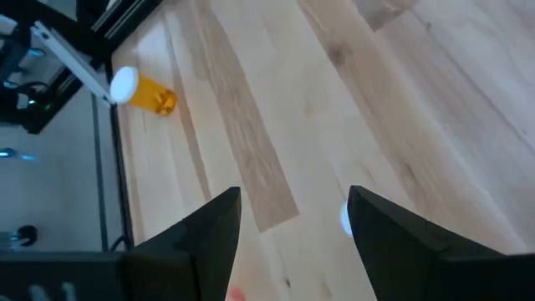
How far must I translate sideways so my jaws align with the white cap near 123,87, in cm?
About 18.6 centimetres left, I think.
How much approach distance remains between the fingertips and the white cap near 123,87, in cm?
Roughly 22.9 centimetres ahead of the tips.
